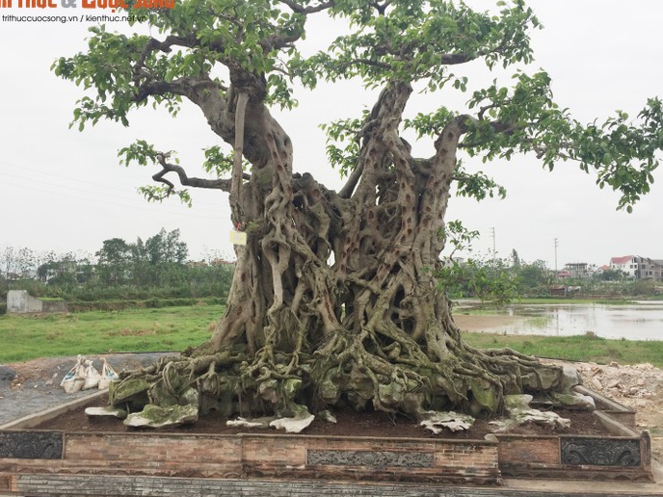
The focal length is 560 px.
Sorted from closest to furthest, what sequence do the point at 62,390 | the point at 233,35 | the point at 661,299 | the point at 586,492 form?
the point at 586,492, the point at 233,35, the point at 62,390, the point at 661,299

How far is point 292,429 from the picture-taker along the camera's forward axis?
4912 mm

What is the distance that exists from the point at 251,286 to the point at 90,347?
13.6m

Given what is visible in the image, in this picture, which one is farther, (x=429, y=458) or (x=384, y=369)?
(x=384, y=369)

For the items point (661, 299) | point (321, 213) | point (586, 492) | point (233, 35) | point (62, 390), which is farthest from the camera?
point (661, 299)

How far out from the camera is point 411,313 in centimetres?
647

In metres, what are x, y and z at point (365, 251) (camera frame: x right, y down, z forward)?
(0.44, 0.04, 7.11)

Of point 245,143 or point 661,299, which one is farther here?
point 661,299

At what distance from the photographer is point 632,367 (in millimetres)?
12587

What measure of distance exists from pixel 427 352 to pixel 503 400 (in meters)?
0.99

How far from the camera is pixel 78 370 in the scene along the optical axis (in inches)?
487

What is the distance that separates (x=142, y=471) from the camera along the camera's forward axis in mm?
4522

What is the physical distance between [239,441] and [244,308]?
231 cm

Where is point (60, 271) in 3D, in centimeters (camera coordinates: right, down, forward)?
(-2244, 188, 4650)

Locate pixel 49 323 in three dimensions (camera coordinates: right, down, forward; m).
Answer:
(-12.86, 3.41, 25.63)

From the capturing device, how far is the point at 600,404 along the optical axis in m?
6.32

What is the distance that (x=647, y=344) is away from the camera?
58.2 ft

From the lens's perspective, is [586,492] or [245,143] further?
[245,143]

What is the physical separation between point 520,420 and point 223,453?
2767 mm

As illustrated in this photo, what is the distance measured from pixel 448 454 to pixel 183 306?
34647mm

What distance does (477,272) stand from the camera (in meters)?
5.73

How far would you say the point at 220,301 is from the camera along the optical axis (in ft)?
130

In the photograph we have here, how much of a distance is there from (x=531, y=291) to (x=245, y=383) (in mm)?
58544
